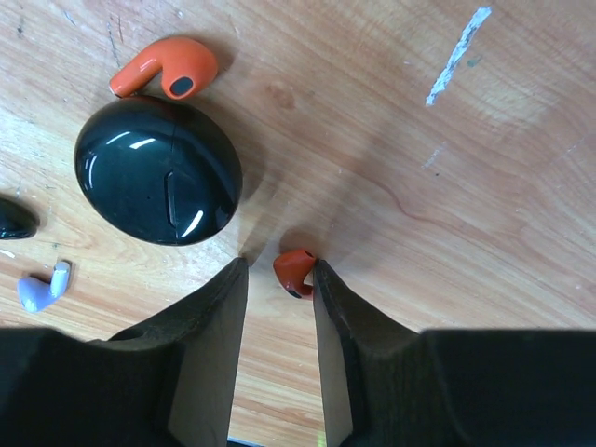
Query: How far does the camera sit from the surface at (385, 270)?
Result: Maybe 5.9 in.
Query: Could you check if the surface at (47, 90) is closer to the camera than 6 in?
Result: yes
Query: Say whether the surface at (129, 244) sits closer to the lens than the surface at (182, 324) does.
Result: no
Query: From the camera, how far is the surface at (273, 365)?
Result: Somewhere near 8.1 in.
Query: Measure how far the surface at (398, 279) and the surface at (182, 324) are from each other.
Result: Somewhere around 3.9 in.
